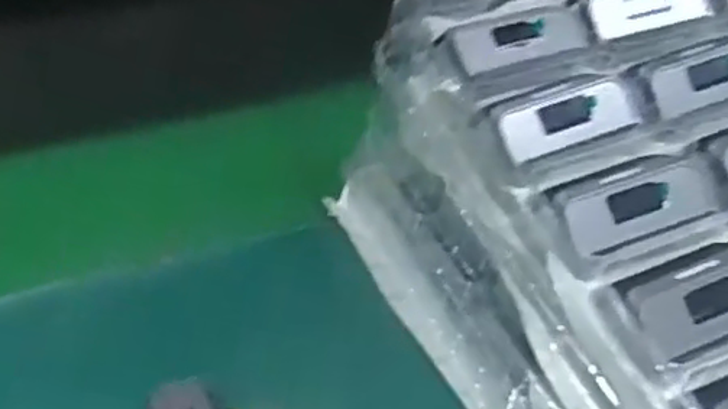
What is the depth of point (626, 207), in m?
0.408
